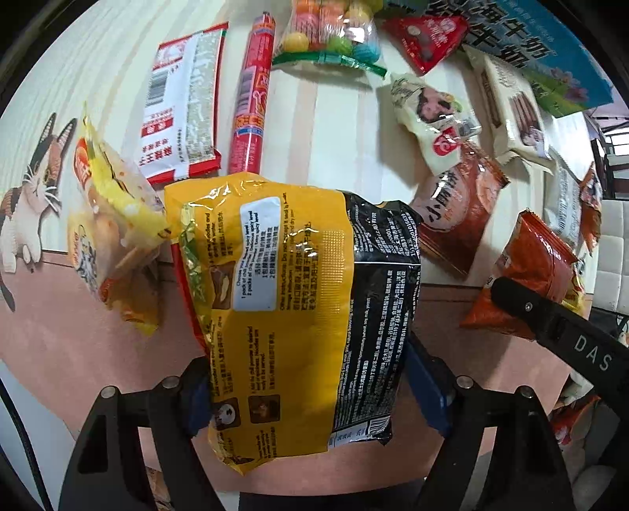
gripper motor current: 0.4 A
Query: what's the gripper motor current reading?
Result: It reads 0.4 A.
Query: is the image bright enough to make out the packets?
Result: Yes, the table is well lit and the packets are easy to make out.
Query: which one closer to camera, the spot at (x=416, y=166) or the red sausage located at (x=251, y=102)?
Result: The red sausage located at (x=251, y=102)
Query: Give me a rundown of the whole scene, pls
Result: A big yellow and black snack bag sits in front of the gripper's dark jaws, at the edge of a rounded table. Smaller packets in red, white, brown and yellow are spread over the tabletop behind it, along with a clear bag of colorful round items. A cartoon cat is drawn on the left of the table, and part of a white seat shows on the right.
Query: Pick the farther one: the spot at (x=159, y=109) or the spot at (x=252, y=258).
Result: The spot at (x=159, y=109)
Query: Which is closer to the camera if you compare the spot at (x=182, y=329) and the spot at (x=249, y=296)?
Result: The spot at (x=249, y=296)
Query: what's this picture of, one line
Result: A wrist-camera view of a gripper by a large yellow snack bag on a table covered with assorted packaged snacks.
